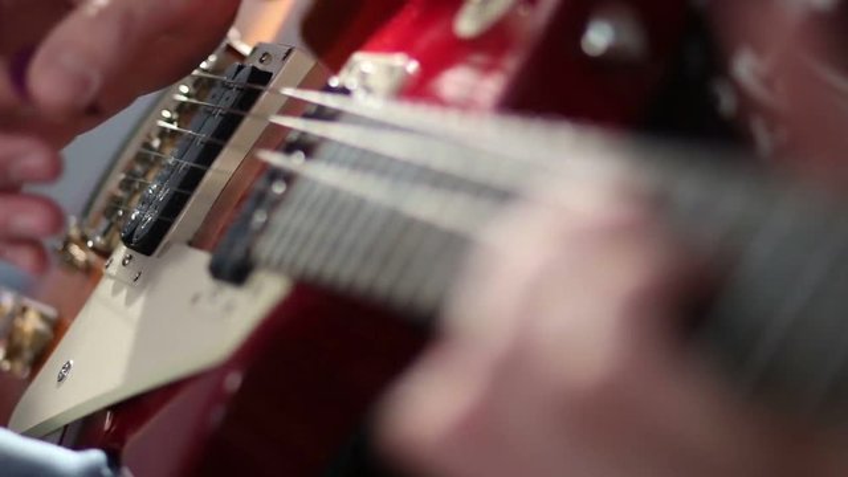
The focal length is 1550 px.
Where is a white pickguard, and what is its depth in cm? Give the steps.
Location: (145, 335)
Endpoints: (9, 425), (282, 277)
Apparent size = sqrt((282 - 9)^2 + (425 - 277)^2) = 311 px
Real size: about 11.1 cm
Depth = focal length * real size / apparent size = 1550 * 11.1 / 311 = 55.3 cm
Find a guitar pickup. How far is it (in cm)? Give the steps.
Location: (213, 146)
Endpoints: (134, 249), (290, 48)
Apparent size = sqrt((290 - 134)^2 + (249 - 48)^2) = 254 px
Real size: about 9.4 cm
Depth = focal length * real size / apparent size = 1550 * 9.4 / 254 = 57.4 cm
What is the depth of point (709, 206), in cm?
38.0
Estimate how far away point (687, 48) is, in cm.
44.1
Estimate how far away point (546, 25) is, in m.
0.46
